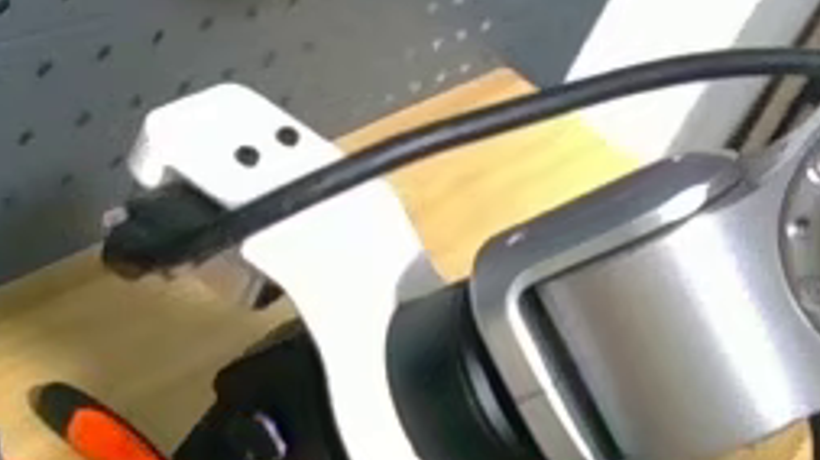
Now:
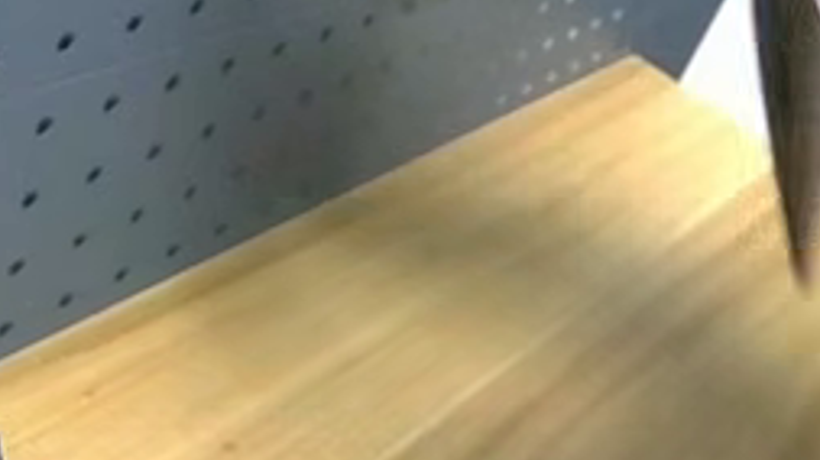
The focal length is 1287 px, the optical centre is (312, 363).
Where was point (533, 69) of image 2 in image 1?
[393, 79]
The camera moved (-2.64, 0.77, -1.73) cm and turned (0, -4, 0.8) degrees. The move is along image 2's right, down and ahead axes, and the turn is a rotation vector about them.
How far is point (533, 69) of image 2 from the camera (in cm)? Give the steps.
Same point in image 1: (393, 79)
Lens distortion: small
With the camera's turn undone = (393, 79) rotated by (0, 4, -0.8) degrees = (480, 75)
Disparity in x = 480 - 533 = -53 px
Pixels from centre = 480 - 312 = 168 px
Depth = (focal length · move right - pixels from centre · move ahead) / disparity = (1287 · (-2.64) - 168 · (-1.73)) / (-53) = (-3397.68 - (-290.64)) / (-53) = -3107.04 / (-53) = 58.6 cm
